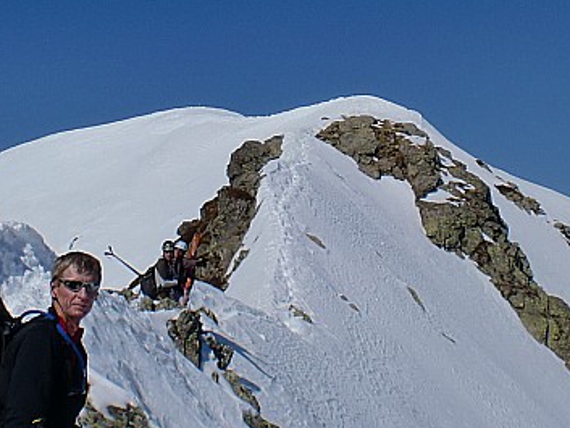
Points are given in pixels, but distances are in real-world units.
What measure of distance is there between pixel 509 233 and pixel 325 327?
2044 cm

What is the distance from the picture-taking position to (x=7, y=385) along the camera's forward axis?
222 inches

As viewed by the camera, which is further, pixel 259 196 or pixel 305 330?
pixel 259 196

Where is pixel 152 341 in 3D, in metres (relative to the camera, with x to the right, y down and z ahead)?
(-2.19, 2.09, 14.83)

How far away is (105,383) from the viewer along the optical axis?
38.6ft

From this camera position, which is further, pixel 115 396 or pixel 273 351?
pixel 273 351

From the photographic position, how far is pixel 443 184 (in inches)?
1567

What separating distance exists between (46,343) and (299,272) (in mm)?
20708

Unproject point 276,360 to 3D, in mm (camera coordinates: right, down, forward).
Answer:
(-182, 3221, 19889)

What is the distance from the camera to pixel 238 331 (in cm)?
1999

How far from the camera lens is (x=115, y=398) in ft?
38.0

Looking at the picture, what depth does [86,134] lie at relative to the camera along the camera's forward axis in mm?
68299

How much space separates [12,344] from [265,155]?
32251 millimetres

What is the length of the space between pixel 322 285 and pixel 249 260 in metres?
3.10

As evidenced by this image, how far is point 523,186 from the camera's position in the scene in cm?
5331

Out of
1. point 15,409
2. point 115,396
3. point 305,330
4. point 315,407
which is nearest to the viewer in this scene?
point 15,409

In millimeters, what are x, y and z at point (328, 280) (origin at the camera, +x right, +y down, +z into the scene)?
(1300, 1959, 26781)

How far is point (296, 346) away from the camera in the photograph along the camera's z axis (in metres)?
21.5

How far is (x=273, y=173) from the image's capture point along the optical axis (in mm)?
33546

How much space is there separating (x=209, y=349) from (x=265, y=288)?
8777mm

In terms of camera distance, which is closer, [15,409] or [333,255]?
[15,409]

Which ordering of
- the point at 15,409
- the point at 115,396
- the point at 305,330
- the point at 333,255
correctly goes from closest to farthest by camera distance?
the point at 15,409, the point at 115,396, the point at 305,330, the point at 333,255

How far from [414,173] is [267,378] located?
2328cm
